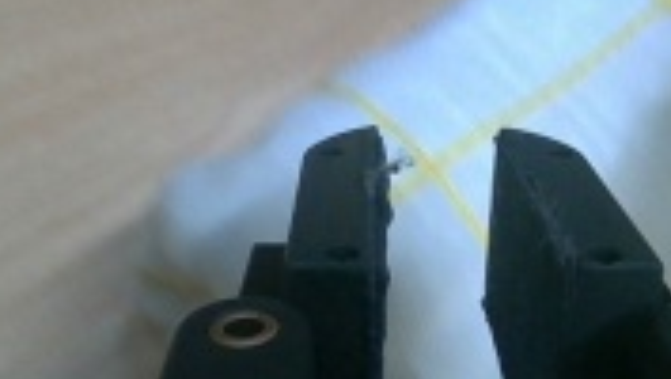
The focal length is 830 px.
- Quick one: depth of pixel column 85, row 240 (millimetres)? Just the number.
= 152
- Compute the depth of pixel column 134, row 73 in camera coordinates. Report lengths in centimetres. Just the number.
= 17.6
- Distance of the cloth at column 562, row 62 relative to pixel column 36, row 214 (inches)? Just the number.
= 3.9
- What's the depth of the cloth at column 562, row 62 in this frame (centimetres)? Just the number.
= 14.6
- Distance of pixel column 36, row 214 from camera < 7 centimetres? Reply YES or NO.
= NO
